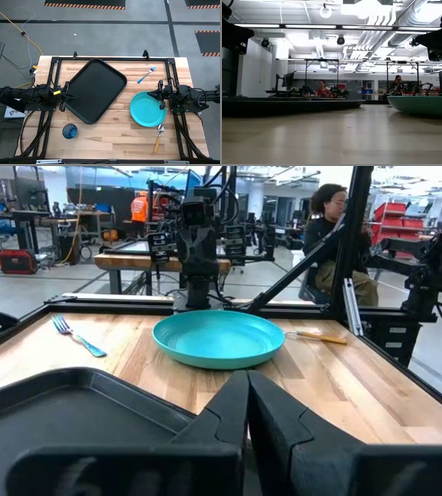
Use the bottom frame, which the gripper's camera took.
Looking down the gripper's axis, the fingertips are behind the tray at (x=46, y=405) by 9.1 inches.
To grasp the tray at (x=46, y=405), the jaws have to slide left.
